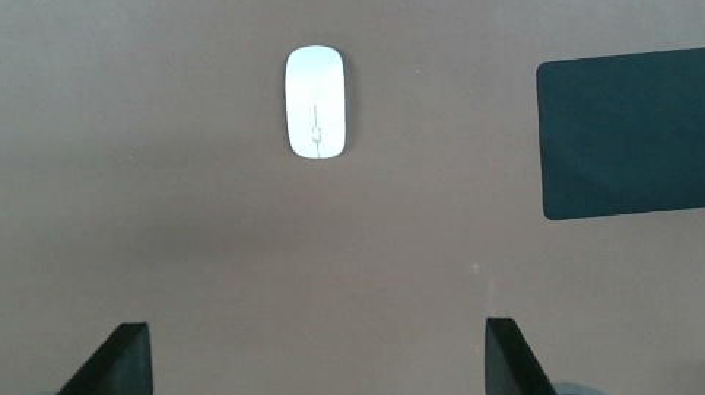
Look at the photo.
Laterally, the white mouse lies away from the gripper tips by 0.031 m to the left.
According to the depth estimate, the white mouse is 0.556 m from the camera.
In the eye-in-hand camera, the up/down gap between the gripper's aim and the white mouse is 0.063 m up.
